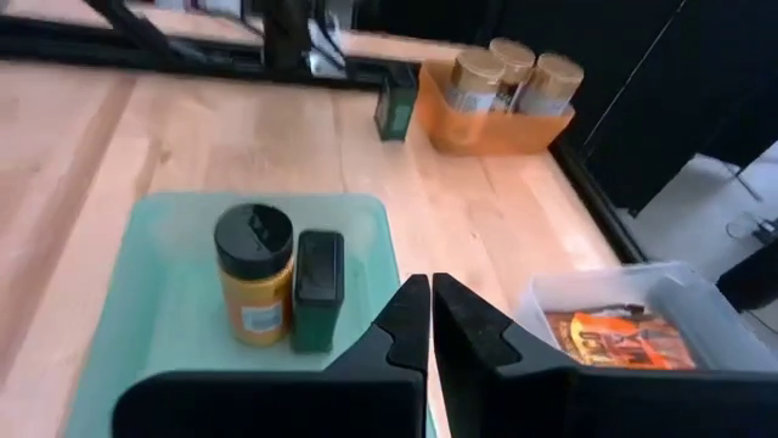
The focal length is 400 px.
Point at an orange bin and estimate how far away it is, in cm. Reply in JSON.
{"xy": [479, 133], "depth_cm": 48.4}
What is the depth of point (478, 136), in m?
0.489
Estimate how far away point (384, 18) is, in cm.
124.2
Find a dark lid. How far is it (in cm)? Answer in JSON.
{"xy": [252, 235], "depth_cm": 22.7}
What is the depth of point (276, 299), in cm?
25.2
